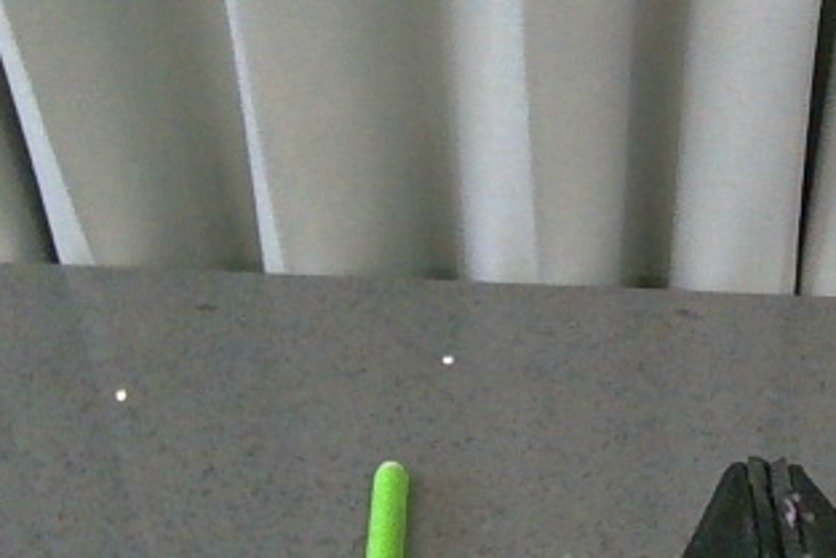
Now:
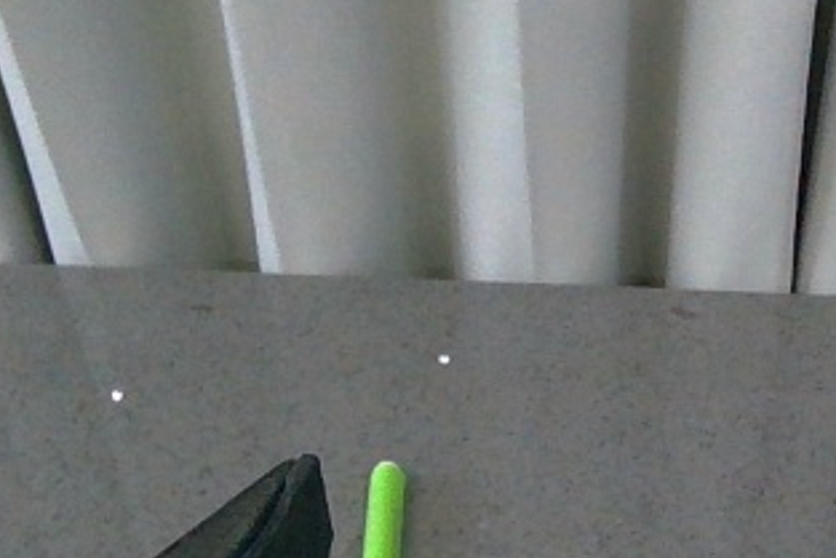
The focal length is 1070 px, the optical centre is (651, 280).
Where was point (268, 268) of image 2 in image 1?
[272, 267]
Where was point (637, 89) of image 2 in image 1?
[641, 90]
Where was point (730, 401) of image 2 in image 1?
[733, 402]
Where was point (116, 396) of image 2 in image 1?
[120, 395]
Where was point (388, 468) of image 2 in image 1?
[392, 468]
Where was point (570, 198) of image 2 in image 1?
[574, 199]
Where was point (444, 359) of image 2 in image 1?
[448, 359]
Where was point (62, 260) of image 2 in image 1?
[67, 259]
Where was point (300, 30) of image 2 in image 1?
[305, 30]
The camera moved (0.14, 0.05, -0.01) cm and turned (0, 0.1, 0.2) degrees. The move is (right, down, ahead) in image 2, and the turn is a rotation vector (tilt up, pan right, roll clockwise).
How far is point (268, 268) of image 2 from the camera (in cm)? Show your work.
Same point in image 1: (272, 267)
Lens distortion: small
With the camera's turn undone = (272, 267) rotated by (0, -0.1, -0.2) degrees = (270, 268)
Disparity in x = 270 - 268 = 2 px, too small to triangulate
Depth by eye ≈ 66.3 cm
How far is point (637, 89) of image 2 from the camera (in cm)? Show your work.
Same point in image 1: (641, 90)
Lens distortion: small
With the camera's turn undone = (641, 90) rotated by (0, -0.1, -0.2) degrees = (638, 90)
Disparity in x = 638 - 637 = 1 px, too small to triangulate
Depth by eye ≈ 62.8 cm
